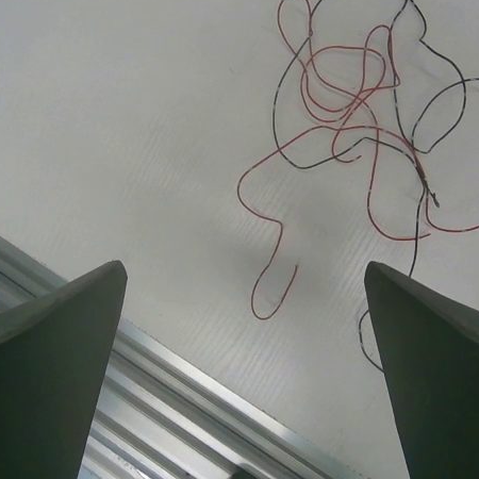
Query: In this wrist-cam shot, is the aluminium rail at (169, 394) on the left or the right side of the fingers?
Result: Left
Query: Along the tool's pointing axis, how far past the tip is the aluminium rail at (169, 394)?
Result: About 2.9 centimeters
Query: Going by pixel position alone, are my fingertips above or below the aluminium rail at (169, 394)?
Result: Above
